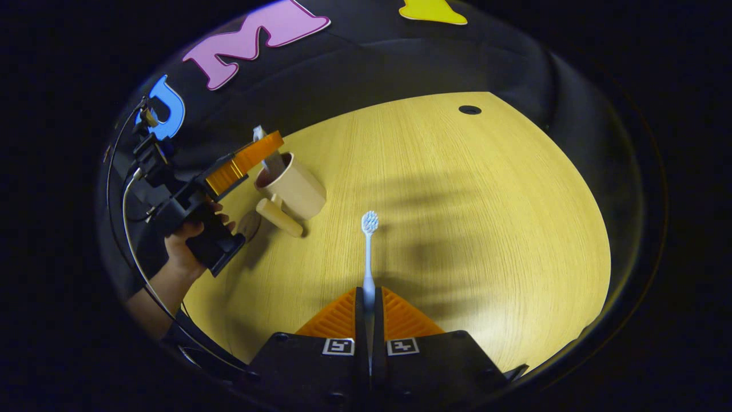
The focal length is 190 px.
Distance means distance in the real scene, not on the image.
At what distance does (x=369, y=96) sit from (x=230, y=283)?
60.7cm

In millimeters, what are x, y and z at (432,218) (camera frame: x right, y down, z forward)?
(83, 11, 220)

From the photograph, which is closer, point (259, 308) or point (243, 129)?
point (259, 308)

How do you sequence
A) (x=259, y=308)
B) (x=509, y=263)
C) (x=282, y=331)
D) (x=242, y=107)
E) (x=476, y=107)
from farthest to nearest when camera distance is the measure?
(x=242, y=107) > (x=476, y=107) > (x=259, y=308) > (x=282, y=331) > (x=509, y=263)

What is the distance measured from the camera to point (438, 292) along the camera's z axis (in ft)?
0.557

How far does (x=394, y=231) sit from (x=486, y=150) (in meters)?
0.219

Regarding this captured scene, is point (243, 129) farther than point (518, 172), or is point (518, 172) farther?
point (243, 129)

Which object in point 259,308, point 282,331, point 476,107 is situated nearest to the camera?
point 282,331

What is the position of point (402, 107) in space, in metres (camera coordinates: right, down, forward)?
(0.094, -0.299, 0.395)

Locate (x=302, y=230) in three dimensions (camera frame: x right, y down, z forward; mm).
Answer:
(-94, 32, 261)

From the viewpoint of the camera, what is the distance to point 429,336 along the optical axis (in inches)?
2.55

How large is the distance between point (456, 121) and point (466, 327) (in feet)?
1.293

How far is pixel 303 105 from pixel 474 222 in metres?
0.499

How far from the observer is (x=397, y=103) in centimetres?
41.6

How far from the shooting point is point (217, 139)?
442mm

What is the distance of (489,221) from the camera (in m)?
0.188

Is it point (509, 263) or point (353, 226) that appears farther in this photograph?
point (353, 226)

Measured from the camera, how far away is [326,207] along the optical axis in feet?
0.969

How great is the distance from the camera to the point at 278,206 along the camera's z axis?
229mm

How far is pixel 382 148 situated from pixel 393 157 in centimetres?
4.0

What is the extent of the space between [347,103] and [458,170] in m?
0.367

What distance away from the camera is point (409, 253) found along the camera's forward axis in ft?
0.678

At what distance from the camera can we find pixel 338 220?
0.272 meters
